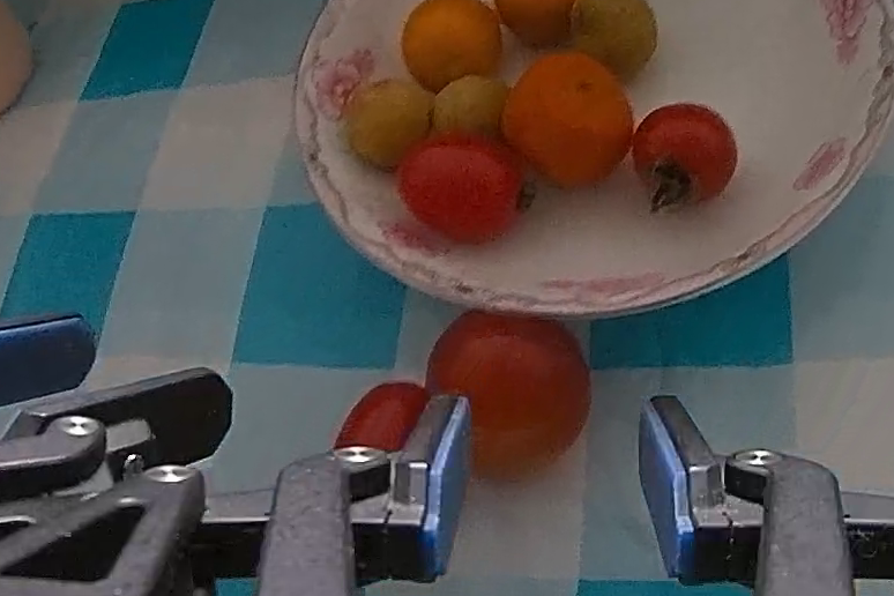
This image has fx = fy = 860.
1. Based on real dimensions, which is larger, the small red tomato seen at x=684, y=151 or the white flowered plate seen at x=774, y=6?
The white flowered plate
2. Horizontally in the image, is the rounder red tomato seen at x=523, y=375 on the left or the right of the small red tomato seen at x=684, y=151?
Left
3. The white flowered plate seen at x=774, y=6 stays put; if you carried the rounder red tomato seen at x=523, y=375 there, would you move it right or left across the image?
Right
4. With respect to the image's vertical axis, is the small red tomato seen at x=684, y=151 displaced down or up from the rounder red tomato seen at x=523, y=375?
Up
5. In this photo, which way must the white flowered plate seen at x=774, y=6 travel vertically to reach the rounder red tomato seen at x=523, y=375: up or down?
Down
